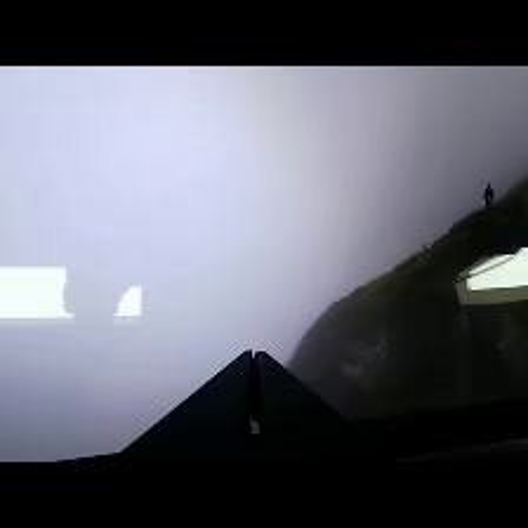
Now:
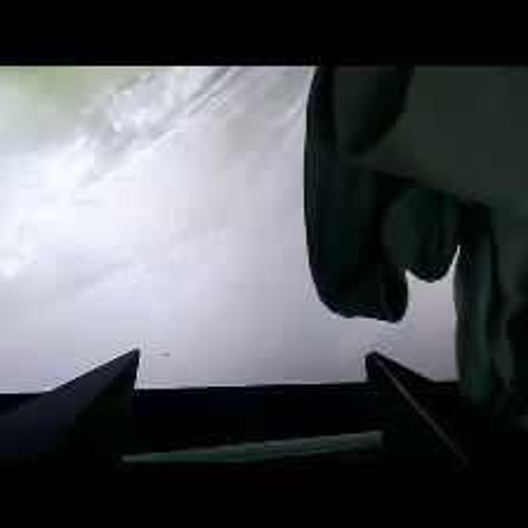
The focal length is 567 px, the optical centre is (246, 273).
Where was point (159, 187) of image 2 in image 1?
[212, 300]
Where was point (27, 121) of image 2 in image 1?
[131, 283]
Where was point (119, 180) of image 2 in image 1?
[188, 302]
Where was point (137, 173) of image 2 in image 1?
[198, 295]
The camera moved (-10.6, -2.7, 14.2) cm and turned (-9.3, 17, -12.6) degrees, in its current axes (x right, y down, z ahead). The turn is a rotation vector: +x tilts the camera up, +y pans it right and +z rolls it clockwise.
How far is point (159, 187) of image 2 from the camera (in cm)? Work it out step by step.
Match in image 1: (212, 300)
Lens distortion: small
With the camera's turn undone = (212, 300) rotated by (9.3, -17, 12.6) degrees = (40, 178)
Disparity in x = 40 - 159 = -119 px
Pixels from centre = 40 - 246 = -206 px
Depth = (focal length * move right - pixels from centre * move ahead) / disparity = (567 * (-10.6) - (-206) * 14.2) / (-119) = (-6010.2 - (-2925.2)) / (-119) = -3085 / (-119) = 25.9 cm
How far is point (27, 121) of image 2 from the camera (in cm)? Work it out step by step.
Match in image 1: (131, 283)
Lens distortion: small
With the camera's turn undone = (131, 283) rotated by (9.3, -17, 12.6) degrees = (-52, 137)
Disparity in x = -52 - 27 = -79 px
Pixels from centre = -52 - 246 = -298 px
Depth = (focal length * move right - pixels from centre * move ahead) / disparity = (567 * (-10.6) - (-298) * 14.2) / (-79) = (-6010.2 - (-4231.6)) / (-79) = -1778.6 / (-79) = 22.5 cm
